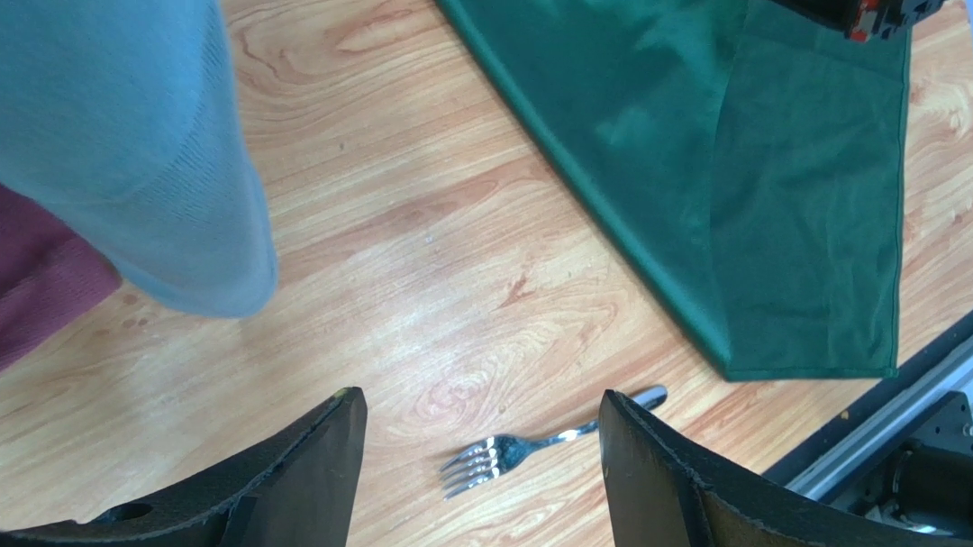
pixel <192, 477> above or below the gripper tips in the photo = below
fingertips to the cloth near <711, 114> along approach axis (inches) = 11.2
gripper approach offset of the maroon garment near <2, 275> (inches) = 3.5
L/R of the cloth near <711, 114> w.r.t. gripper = right
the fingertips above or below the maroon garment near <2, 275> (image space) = below
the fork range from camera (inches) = 13.2
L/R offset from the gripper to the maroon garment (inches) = left: 7.9
